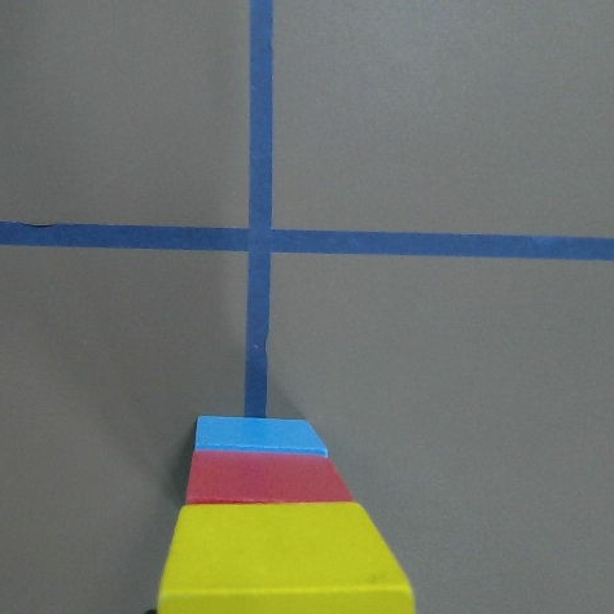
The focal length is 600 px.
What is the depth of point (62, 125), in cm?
26.0
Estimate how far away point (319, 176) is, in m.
0.264
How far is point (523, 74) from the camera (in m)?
0.263
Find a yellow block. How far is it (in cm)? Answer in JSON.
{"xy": [294, 562], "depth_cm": 13.3}
